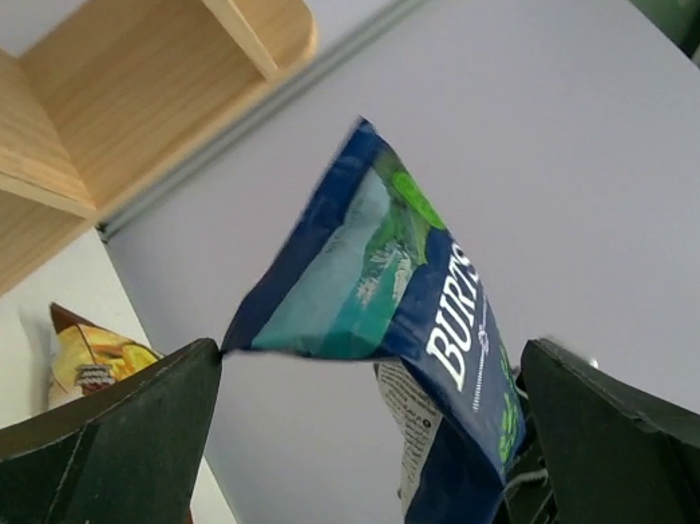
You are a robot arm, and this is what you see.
Q: Find the depth of the point at x=101, y=205.
A: 500 millimeters
Q: Estimate how far from the lens the bag at x=354, y=285 is.
A: 138 millimeters
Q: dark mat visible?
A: no
